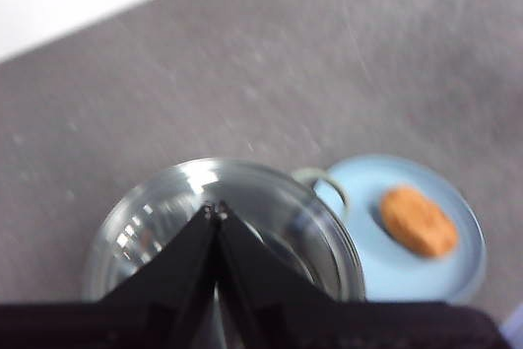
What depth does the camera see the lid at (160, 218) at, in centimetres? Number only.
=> 46
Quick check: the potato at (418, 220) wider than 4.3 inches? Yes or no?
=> No.
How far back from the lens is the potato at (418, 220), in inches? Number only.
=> 20
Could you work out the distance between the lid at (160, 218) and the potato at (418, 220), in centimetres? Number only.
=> 30
